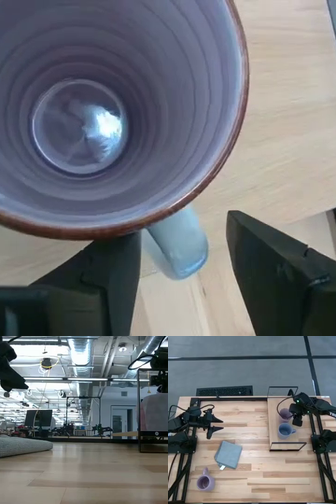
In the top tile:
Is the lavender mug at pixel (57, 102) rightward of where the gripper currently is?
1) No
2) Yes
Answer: 1
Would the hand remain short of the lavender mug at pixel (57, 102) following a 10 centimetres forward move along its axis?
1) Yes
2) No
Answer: 2
